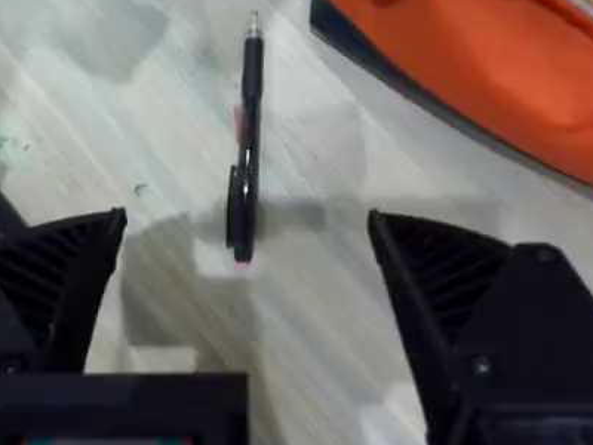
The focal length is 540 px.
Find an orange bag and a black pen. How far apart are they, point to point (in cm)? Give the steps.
Orange bag: at (501, 55), depth ≈ 24.6 cm
Black pen: at (245, 150), depth ≈ 31.1 cm
Offset in the image plane ≈ 12.2 cm
Depth offset = 31.1 − 24.6 = 6.5 cm
Straight-line distance = √(offset in the image plane² + depth offset²) = √(12.2² + 6.5²) = 13.8 cm
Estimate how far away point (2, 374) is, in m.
0.10
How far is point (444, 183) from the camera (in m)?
0.30
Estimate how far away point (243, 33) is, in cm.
32.0
